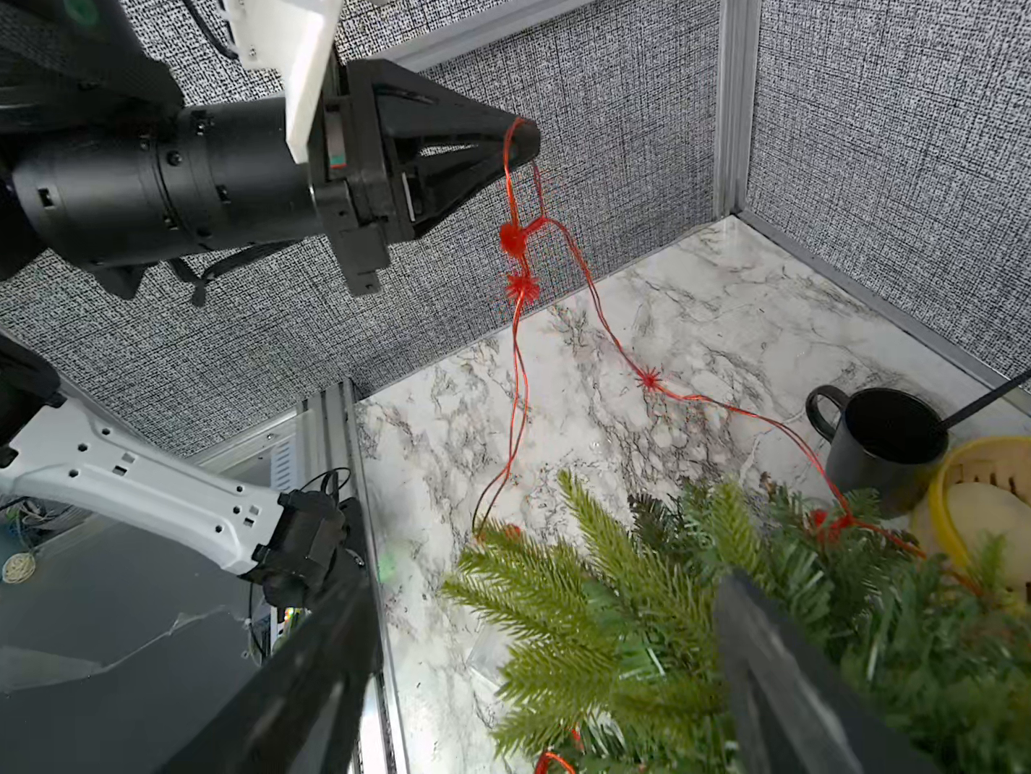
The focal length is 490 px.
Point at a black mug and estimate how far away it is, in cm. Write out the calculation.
Position in the image: (888, 440)
Edges: (839, 489), (898, 391)
Apparent span = sqrt((898 - 839)^2 + (489 - 391)^2) = 114 px
Actual span: about 10.7 cm
Depth = focal length * actual span / apparent span = 490 * 10.7 / 114 = 46.0 cm
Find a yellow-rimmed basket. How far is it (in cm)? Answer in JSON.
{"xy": [1008, 461], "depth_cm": 44.8}
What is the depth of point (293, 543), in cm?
47.2
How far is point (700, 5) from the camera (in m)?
0.700
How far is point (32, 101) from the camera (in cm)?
16.0
